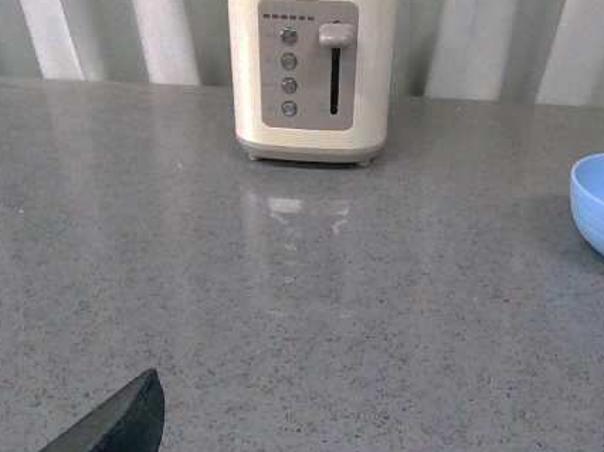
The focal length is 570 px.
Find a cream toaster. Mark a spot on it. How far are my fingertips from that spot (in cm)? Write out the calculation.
Where the fingertips would meet: pixel (390, 391), depth ≈ 10.2 cm
Cream toaster: pixel (311, 7), depth ≈ 46.2 cm
Ahead = object depth - fingertip depth = 46.2 - 10.2 = 36.0 cm
Right of the fingertips ≈ -3.3 cm
Down from the fingertips ≈ -23.8 cm
Distance = √(ahead² + right² + down²) = √(36.0² + (-3.3)² + (-23.8)²) = 43.3 cm
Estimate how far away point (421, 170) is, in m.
0.56
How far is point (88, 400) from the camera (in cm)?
29.0
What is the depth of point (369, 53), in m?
0.48
